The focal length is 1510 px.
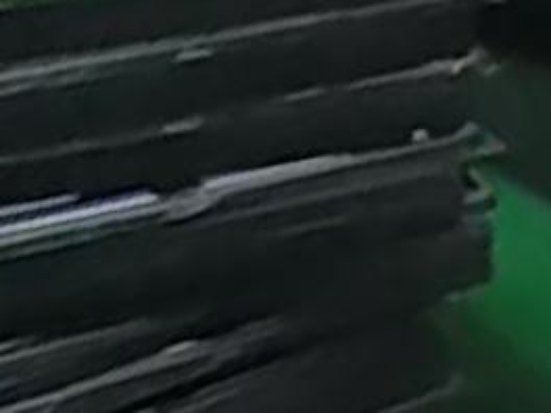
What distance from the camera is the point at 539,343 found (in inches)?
30.79

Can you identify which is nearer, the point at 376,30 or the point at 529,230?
the point at 376,30

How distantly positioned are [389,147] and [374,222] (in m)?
0.029

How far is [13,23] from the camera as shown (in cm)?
48.8

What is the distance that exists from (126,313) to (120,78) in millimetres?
96

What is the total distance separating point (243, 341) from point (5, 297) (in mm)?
111

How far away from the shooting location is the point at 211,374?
0.598 metres

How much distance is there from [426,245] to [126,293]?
4.74 inches

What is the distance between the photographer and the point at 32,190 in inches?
20.74

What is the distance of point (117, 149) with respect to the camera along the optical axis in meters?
0.535

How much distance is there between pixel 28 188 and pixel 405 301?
0.171 m

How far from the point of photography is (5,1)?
486mm

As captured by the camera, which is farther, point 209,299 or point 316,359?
point 316,359

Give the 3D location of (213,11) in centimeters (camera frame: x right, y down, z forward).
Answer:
(-2.1, -6.8, 52.2)

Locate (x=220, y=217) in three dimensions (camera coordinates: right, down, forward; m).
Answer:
(-0.020, 0.004, 0.555)

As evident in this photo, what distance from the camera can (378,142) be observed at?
57.9 centimetres

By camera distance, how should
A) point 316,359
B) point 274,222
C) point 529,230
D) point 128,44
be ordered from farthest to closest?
point 529,230, point 316,359, point 274,222, point 128,44

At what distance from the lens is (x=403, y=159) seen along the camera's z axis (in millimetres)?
575

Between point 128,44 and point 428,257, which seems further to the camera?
point 428,257

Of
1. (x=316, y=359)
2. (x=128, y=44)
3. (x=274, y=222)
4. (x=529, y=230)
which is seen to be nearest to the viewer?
(x=128, y=44)

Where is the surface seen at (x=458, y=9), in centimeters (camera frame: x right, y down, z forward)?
(6.8, -7.4, 57.5)

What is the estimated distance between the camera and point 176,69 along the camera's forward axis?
1.728 ft

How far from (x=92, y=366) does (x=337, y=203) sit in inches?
4.31
